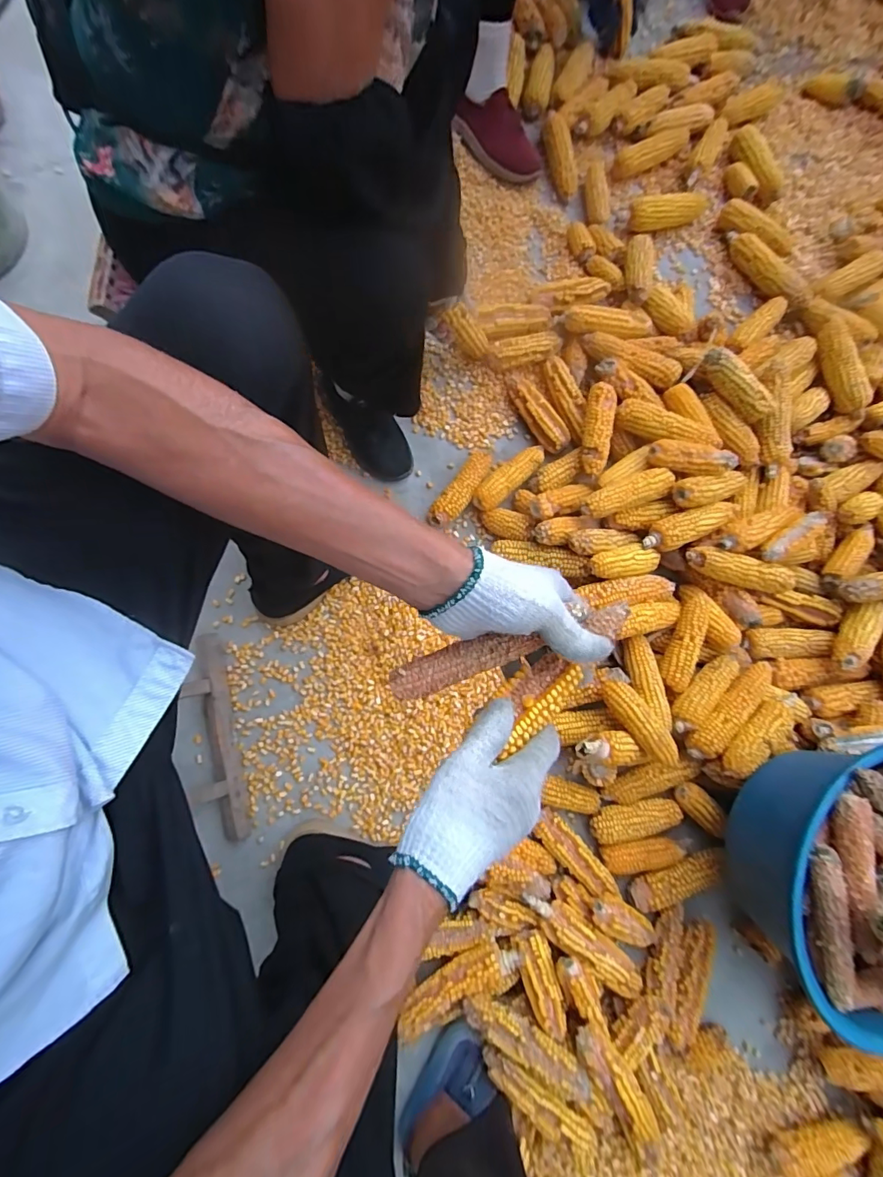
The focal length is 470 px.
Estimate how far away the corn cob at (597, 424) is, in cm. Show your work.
Endpoints: (605, 381), (590, 478)
Physical size ≈ 16.8 cm
Apparent size = √((605 - 590)² + (478 - 381)²) = 98 px
Depth = focal length · physical size / apparent size = 470 · 16.8 / 98 = 80.6 cm
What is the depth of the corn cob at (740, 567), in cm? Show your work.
Endpoints: (685, 558), (796, 585)
Physical size ≈ 18.0 cm
Apparent size = √((796 - 685)² + (585 - 558)²) = 114 px
Depth = focal length · physical size / apparent size = 470 · 18.0 / 114 = 74.2 cm
